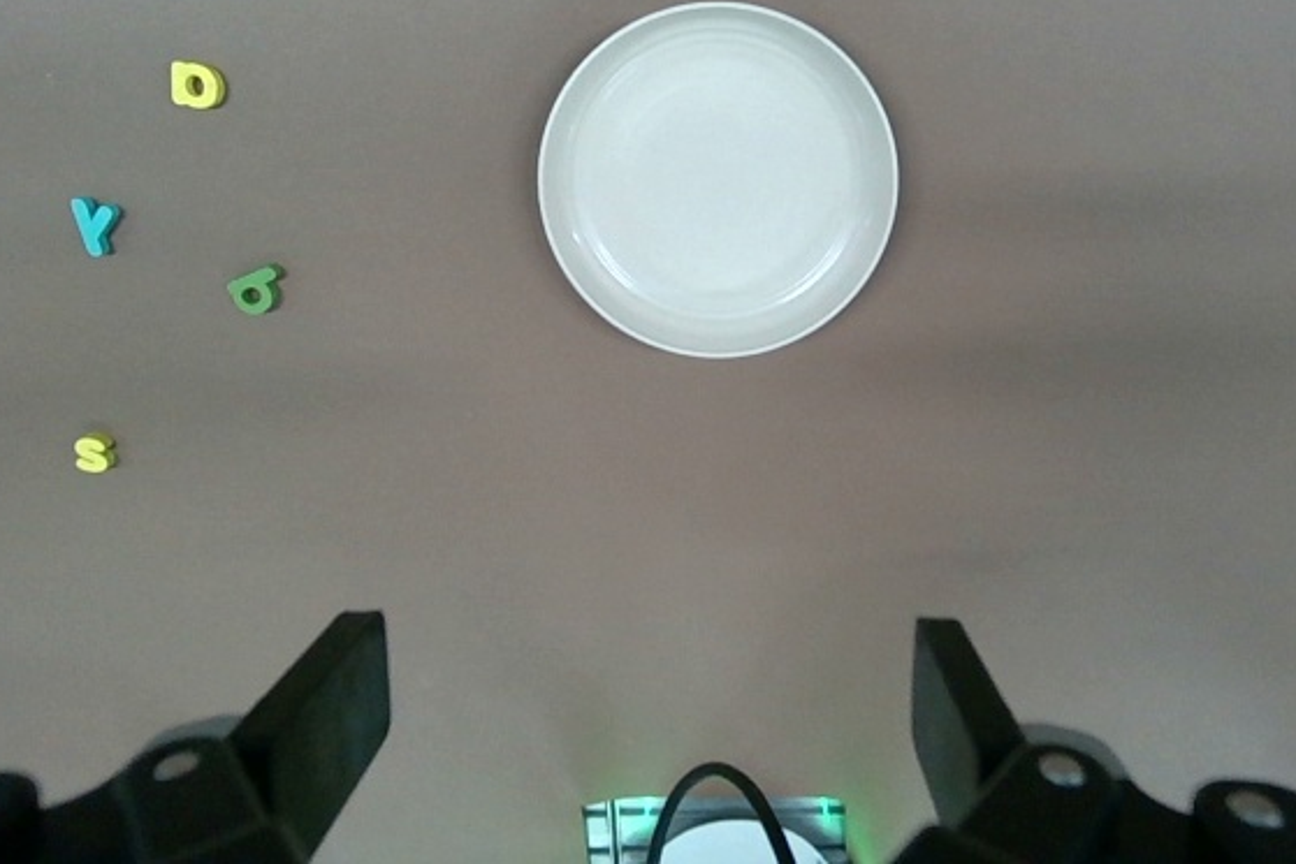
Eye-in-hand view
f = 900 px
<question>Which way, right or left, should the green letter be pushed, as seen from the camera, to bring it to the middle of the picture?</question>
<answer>Right.</answer>
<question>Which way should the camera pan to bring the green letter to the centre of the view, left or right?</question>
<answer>Left.</answer>
